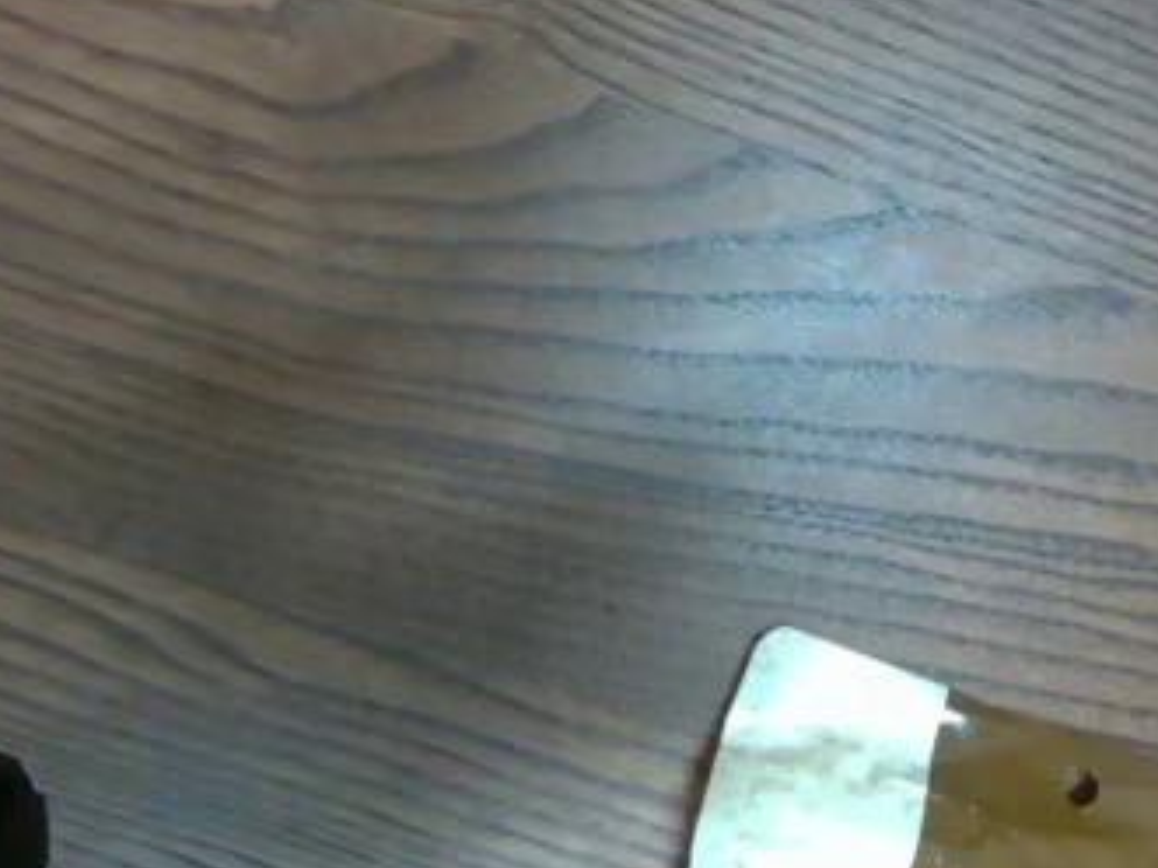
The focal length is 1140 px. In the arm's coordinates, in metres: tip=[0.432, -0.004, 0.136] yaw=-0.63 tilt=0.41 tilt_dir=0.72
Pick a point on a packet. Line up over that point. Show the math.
Packet: at (949, 838)
Spot straight below the gripper: (563, 540)
Error right in the picture ≈ 0.080 m
Error up in the picture ≈ -0.062 m
Picture right, in the arm's axes = (cos(yaw), sin(yaw)) = (cos(-0.63), sin(-0.63)) = (0.808, -0.589)
Picture up, in the arm's axes = (-sin(yaw), cos(yaw)) = (0.589, 0.808)
Move = error right · picture right + error up · picture up = 0.080 · (0.808, -0.589) + (-0.062) · (0.589, 0.808) = (0.028, -0.097) m
Target = tip + move = (0.432, -0.004) + (0.028, -0.097) = (0.460, -0.101) m
Distance to move = √(0.028² + (-0.097)²) = 0.101 m
Lined up to begin with (within 0.02 m)? 0.101 ≥ 0.02, so no
